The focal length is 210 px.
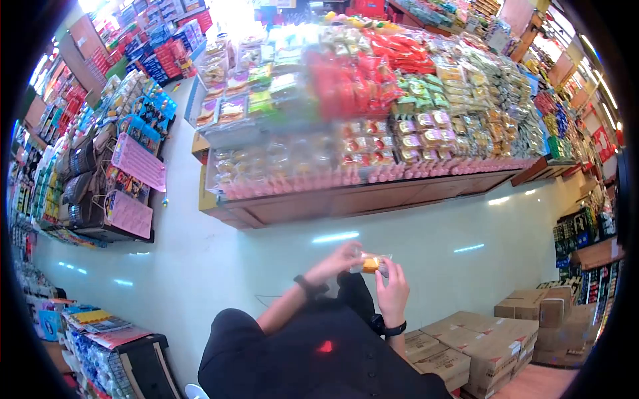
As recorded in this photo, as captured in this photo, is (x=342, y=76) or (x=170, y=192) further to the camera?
(x=170, y=192)

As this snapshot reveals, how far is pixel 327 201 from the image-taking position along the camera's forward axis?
4.004 feet

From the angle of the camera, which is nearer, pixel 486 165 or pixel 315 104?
pixel 315 104

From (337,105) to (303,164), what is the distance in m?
0.29

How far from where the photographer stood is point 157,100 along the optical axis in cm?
145.3

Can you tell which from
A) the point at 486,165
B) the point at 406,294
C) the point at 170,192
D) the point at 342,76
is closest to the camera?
the point at 406,294

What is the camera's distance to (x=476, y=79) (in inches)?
28.06

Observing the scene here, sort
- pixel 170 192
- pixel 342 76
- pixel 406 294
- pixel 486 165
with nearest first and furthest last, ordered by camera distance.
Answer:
pixel 406 294
pixel 342 76
pixel 486 165
pixel 170 192

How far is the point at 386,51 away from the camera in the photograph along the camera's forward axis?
69.1cm

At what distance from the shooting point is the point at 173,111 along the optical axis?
5.919 feet

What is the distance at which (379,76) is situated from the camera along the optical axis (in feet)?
2.44

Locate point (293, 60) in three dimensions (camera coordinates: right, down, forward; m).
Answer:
(-0.101, -0.544, 0.659)

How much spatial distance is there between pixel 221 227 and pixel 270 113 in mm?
1222

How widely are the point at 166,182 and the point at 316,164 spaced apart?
1.70m

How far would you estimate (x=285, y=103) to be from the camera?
0.72m

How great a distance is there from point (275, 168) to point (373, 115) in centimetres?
51.8

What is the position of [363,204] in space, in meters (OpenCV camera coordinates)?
(0.309, 0.035, 1.416)

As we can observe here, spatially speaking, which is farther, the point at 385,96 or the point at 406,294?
the point at 385,96

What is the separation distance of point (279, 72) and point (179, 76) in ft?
8.97

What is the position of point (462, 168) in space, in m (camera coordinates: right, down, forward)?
(0.805, -0.179, 0.937)

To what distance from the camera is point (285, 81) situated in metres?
0.66

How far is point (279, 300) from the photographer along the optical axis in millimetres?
428

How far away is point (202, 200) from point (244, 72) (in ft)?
2.40
